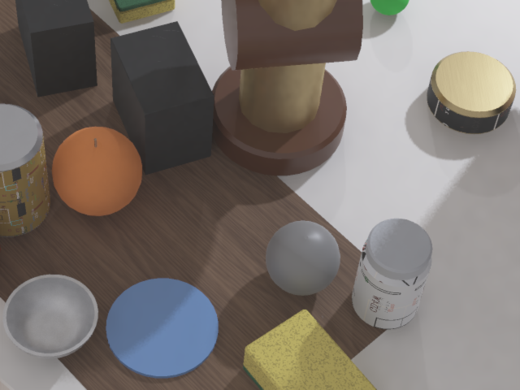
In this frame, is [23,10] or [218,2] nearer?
[23,10]

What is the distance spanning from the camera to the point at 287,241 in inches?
46.32

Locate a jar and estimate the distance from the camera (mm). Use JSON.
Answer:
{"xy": [392, 273], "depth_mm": 1127}

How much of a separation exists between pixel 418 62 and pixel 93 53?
0.335 metres

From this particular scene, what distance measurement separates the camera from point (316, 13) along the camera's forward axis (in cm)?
113.1

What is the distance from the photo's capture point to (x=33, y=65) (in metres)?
1.295

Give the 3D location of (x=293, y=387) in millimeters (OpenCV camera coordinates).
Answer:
(28, 161, 1123)

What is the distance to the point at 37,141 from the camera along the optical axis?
1.164m

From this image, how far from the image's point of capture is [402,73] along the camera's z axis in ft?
4.526

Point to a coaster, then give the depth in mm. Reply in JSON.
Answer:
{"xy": [162, 328], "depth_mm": 1186}

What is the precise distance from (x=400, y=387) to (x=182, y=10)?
47.7 centimetres

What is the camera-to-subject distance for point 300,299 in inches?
47.89

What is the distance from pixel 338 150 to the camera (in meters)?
1.317

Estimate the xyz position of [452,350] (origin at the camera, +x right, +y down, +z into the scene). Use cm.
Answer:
(17.1, 13.8, 119.6)

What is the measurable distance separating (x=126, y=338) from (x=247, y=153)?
0.712 ft

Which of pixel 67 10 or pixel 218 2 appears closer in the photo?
pixel 67 10

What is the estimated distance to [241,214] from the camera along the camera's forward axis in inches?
49.85

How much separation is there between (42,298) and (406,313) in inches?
12.64

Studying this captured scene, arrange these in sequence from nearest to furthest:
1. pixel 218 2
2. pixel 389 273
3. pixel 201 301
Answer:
pixel 389 273
pixel 201 301
pixel 218 2
